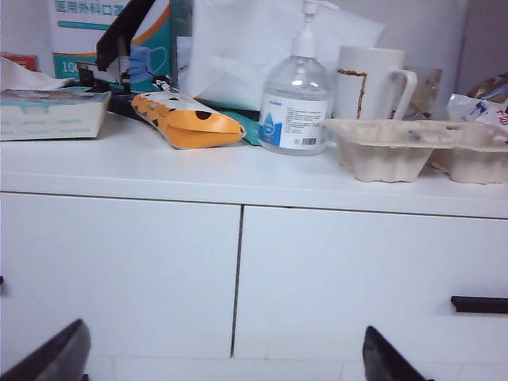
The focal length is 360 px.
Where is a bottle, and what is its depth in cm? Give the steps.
Pixel: (298, 89)
Edges: (270, 72), (330, 81)
Apparent size = sqrt((330 - 270)**2 + (81 - 72)**2) = 61 px
Real size ~ 6.8 cm
Distance from the camera = focal length * real size / apparent size = 360 * 6.8 / 61 = 40.1 cm
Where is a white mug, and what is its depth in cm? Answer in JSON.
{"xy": [369, 71], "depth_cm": 44.2}
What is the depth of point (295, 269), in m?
0.353
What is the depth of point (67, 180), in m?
0.312
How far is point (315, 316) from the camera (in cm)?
37.7
